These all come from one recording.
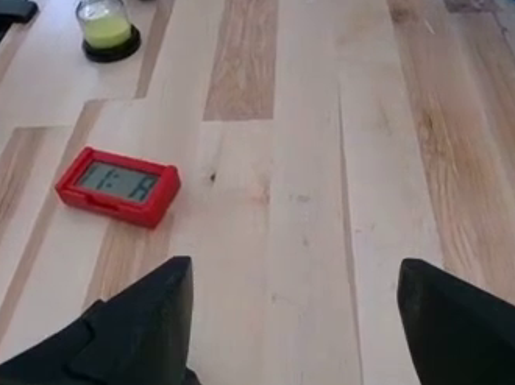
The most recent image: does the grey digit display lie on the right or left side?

Left.

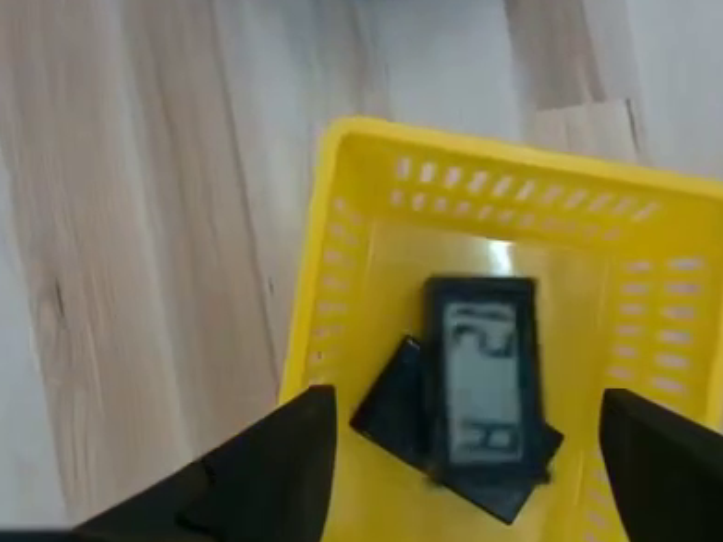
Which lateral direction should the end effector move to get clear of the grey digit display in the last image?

Left.

